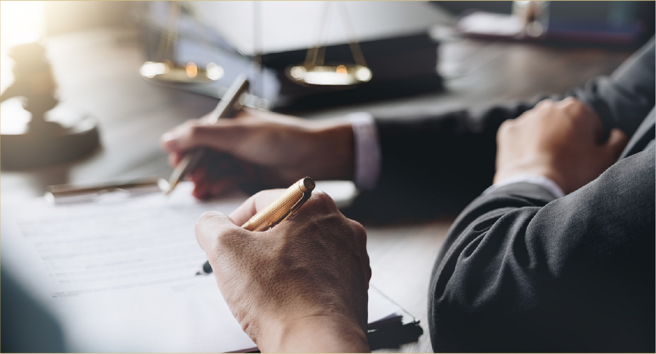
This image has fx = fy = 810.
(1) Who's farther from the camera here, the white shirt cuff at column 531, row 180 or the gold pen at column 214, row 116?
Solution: gold pen
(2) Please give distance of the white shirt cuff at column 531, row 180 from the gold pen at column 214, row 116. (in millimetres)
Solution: 298
